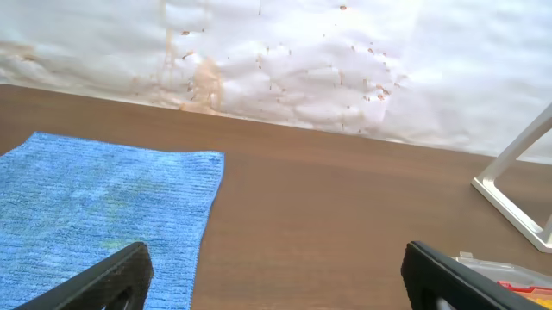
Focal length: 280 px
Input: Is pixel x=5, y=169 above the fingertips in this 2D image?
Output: Yes.
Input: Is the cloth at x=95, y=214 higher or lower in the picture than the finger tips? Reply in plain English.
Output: The cloth at x=95, y=214 is higher in the picture.
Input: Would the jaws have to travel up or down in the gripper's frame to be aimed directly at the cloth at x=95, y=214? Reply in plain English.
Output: It's down in the gripper's frame.
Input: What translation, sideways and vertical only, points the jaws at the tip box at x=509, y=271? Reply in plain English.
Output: Translate 11.0 inches right and 8.0 inches down.
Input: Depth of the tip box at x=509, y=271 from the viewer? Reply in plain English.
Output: Around 13.3 inches.
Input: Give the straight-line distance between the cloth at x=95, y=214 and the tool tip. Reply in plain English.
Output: About 11.8 inches from the cloth at x=95, y=214.
